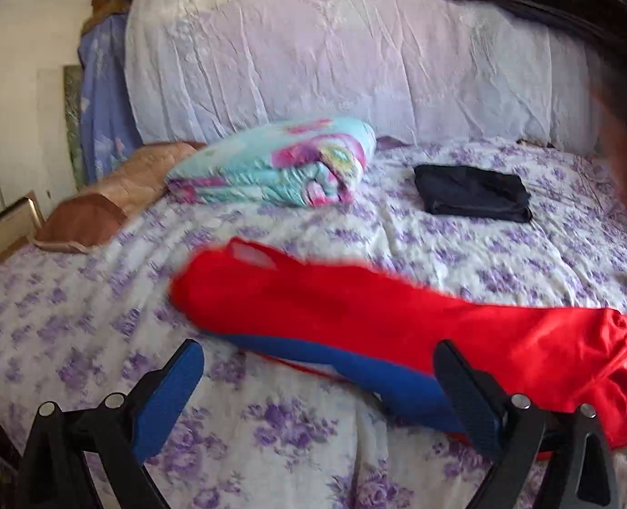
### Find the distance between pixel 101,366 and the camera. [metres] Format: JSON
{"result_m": 0.210}

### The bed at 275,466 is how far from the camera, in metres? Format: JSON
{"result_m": 0.145}

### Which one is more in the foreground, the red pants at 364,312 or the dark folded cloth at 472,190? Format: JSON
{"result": "red pants"}

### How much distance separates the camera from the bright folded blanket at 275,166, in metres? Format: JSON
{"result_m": 0.514}

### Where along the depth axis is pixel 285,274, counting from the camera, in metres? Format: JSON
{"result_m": 0.271}

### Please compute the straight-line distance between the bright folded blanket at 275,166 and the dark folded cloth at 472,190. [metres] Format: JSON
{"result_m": 0.422}

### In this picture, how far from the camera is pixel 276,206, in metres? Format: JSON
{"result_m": 0.529}

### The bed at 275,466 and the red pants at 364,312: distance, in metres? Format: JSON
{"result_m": 0.150}

